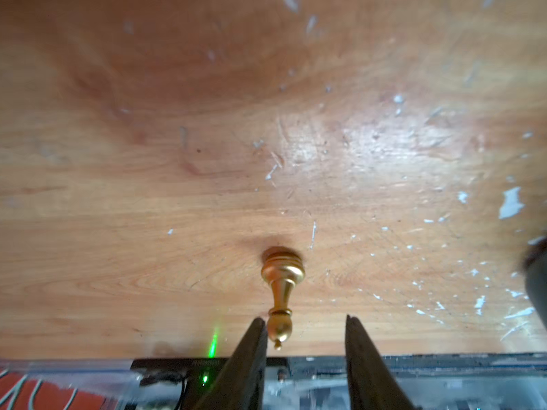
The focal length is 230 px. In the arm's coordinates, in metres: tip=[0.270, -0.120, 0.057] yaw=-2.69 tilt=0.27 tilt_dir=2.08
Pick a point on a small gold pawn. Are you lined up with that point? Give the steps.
Small gold pawn: at (282, 271)
Going straight down, the gripper lands at: (300, 239)
Error right in the image ≈ -0.011 m
Error up in the image ≈ -0.017 m
Image right, in the arm's axes = (cos(yaw), sin(yaw)) = (cos(-2.69), sin(-2.69)) = (-0.900, -0.436)
Image up, in the arm's axes = (-sin(yaw), cos(yaw)) = (0.436, -0.900)
Move = error right × image right + error up × image up = -0.011 × (-0.900, -0.436) + (-0.017) × (0.436, -0.900) = (0.002, 0.020) m
New position = tip + move = (0.270, -0.120) + (0.002, 0.020) = (0.272, -0.100) m
Length of the move = √(0.002² + 0.020²) = 0.02010 m
Lined up (within 0.02 m)? 0.02010 ≥ 0.02, so no
